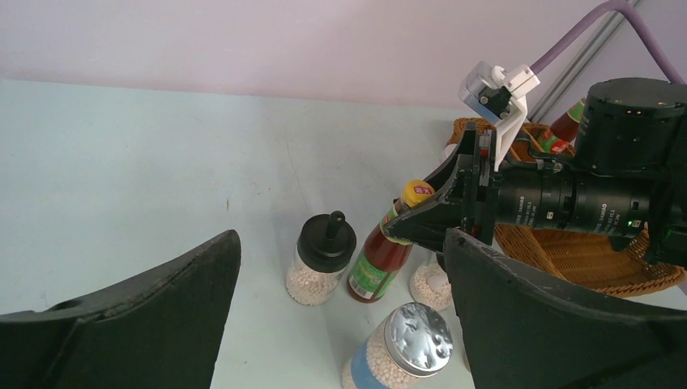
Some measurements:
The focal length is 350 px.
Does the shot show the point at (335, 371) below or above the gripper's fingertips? below
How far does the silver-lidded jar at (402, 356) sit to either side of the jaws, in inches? right by 1.8 inches
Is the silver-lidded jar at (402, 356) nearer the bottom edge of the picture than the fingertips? yes
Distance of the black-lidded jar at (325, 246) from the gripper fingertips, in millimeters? 214 millimeters
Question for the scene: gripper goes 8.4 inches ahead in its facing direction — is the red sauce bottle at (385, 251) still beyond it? no
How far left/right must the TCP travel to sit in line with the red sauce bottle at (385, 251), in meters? right by 0.046 meters
